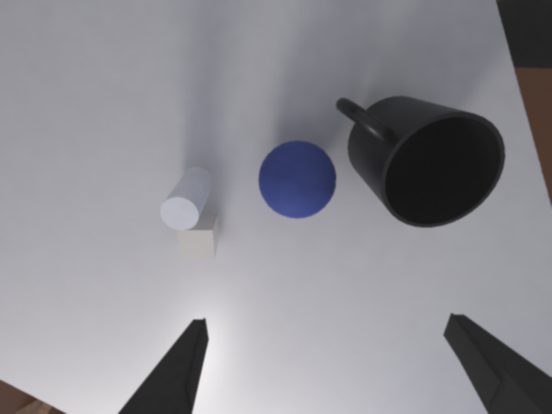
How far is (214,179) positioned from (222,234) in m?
0.063

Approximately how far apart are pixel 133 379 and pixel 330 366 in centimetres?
28.8

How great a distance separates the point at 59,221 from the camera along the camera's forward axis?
0.969 ft

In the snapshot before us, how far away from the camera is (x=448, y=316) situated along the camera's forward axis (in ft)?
1.250

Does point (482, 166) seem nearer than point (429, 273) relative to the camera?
Yes

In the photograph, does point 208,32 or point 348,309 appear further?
point 348,309

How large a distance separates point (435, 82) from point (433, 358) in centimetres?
38.3

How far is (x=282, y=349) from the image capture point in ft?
1.309

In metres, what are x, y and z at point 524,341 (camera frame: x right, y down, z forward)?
(0.356, 0.193, 0.410)

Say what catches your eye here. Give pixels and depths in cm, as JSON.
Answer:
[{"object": "cylinder", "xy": [187, 199], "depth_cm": 21.5}, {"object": "ball", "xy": [297, 179], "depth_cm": 21.5}, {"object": "mug", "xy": [427, 161], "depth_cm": 27.1}]

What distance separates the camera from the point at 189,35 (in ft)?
0.739

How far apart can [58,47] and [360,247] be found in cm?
33.2

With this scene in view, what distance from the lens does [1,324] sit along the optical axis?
35.8 centimetres

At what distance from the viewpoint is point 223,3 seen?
21.7cm

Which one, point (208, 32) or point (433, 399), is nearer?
point (208, 32)

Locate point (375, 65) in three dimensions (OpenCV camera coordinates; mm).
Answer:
(83, -118, 240)

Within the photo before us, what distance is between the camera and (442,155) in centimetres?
25.4

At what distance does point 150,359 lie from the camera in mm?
398
